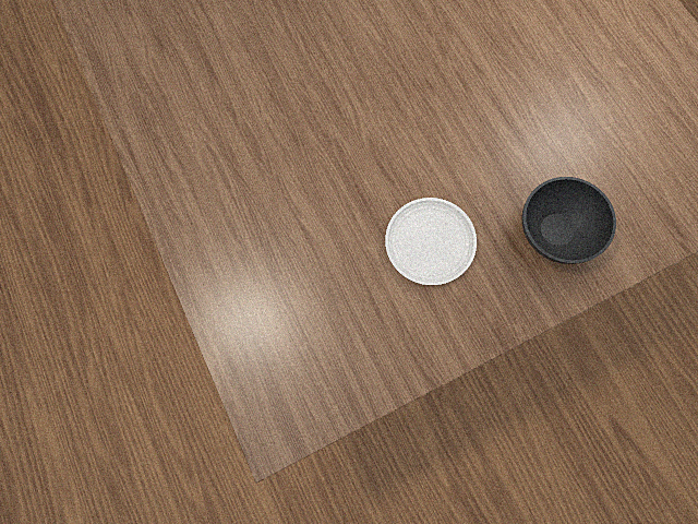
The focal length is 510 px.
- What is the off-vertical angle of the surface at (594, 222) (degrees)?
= 41
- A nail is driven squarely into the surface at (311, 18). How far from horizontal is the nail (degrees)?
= 90
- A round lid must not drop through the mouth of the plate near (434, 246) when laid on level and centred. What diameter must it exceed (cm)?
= 15
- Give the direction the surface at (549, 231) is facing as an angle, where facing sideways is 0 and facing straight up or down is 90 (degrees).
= 89
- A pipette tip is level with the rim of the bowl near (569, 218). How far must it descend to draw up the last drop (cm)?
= 6
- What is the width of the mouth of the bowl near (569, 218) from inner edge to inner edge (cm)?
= 14
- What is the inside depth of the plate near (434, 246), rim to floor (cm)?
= 1
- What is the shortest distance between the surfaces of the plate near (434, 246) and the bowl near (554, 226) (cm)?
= 8
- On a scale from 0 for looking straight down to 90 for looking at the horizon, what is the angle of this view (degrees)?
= 14
